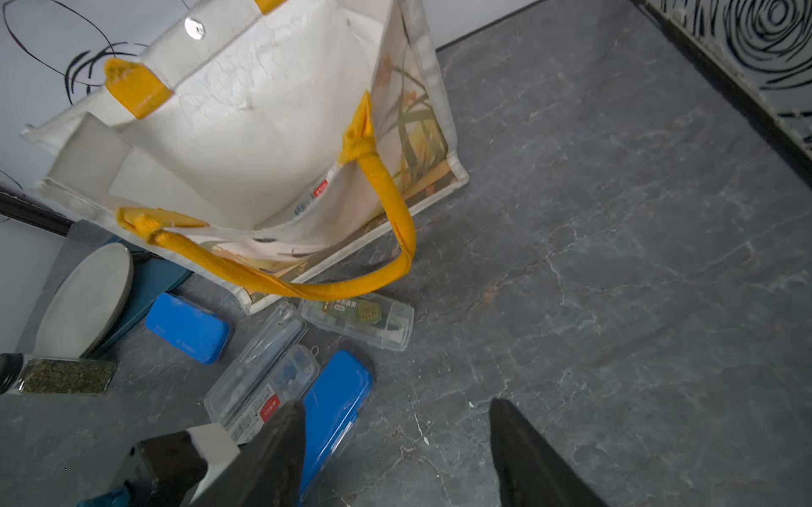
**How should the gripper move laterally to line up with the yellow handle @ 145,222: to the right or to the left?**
left

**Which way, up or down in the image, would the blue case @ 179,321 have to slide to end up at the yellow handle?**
up

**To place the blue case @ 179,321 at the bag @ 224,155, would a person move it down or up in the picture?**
up

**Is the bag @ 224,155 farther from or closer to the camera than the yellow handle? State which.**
farther

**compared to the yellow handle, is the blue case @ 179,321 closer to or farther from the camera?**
farther

